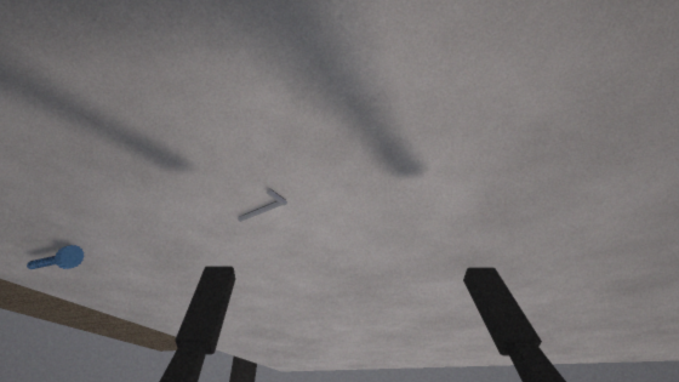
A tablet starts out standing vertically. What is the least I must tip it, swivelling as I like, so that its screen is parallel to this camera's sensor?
36 degrees
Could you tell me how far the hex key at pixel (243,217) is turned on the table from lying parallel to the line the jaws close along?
36 degrees
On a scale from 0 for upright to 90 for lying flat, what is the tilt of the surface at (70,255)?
1 degree
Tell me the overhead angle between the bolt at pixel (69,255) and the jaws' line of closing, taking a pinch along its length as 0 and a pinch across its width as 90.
23 degrees
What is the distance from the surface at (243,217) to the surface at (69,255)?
12.4 cm
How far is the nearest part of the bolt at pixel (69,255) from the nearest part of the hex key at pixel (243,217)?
11.9 cm
